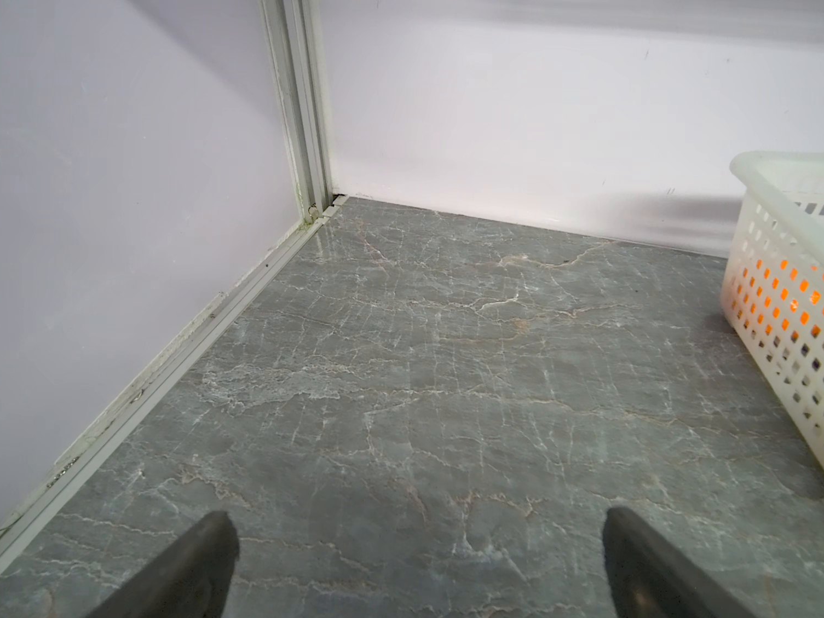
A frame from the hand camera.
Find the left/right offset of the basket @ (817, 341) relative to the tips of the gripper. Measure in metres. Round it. 0.23 m to the right, roughly.
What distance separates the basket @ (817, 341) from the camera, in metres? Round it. 0.21 m from the camera.
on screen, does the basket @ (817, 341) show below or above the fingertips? The basket @ (817, 341) appears above the fingertips in the shot.
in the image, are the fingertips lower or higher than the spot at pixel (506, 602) In the image, the fingertips appear higher than the spot at pixel (506, 602).
